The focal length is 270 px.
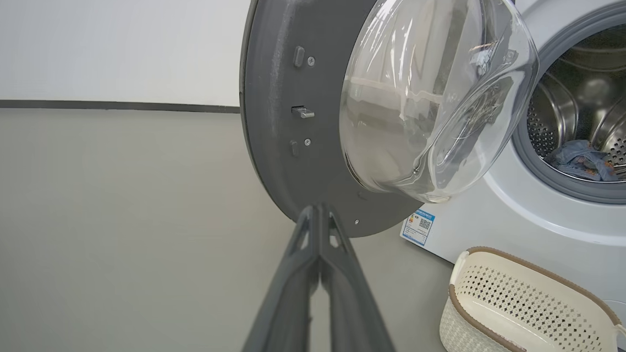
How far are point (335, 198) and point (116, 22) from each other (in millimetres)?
1498

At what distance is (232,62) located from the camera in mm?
1329

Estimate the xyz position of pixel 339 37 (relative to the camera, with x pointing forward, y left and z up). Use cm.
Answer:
(21.8, -2.2, 11.6)

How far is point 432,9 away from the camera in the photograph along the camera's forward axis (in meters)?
0.23

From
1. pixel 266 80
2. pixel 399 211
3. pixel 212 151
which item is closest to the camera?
pixel 266 80

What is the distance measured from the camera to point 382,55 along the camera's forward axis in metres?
0.23

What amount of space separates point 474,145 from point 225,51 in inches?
51.74

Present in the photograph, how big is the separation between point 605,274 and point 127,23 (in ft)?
5.99

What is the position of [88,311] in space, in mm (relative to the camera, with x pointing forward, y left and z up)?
(518, 427, -257)

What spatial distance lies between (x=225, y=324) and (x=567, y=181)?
68.2 centimetres

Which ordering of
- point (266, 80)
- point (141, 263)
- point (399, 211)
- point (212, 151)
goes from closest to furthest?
point (266, 80)
point (399, 211)
point (141, 263)
point (212, 151)

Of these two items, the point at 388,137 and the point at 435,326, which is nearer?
the point at 388,137

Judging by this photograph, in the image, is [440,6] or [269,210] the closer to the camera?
[440,6]

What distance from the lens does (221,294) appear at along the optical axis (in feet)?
1.86

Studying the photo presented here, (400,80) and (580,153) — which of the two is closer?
(400,80)

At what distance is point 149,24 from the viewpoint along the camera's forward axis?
1.23 metres

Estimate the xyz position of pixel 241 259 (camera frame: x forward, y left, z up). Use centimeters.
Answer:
(64.7, 16.7, -19.7)

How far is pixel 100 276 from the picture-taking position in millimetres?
584

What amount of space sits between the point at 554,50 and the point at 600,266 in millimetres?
397

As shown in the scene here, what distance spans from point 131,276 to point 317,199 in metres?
0.53

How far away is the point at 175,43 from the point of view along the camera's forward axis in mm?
1284

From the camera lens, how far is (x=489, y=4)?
0.801ft

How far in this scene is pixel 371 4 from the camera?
21.8cm
